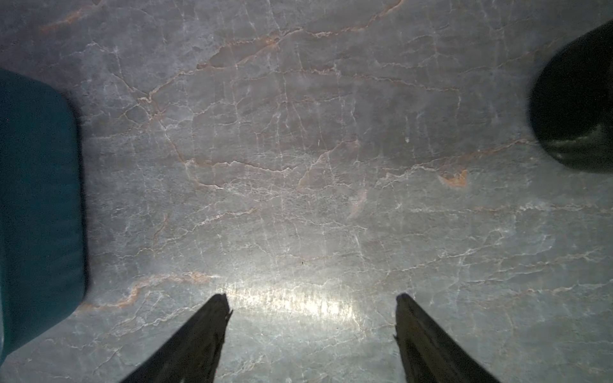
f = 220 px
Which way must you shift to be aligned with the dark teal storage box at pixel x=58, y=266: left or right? left
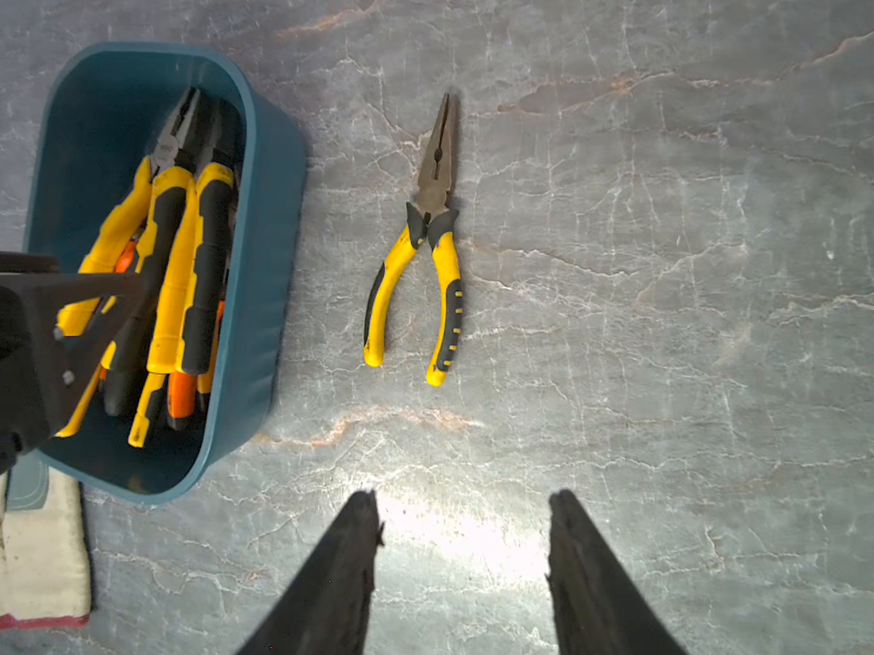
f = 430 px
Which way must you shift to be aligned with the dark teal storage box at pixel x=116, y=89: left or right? left
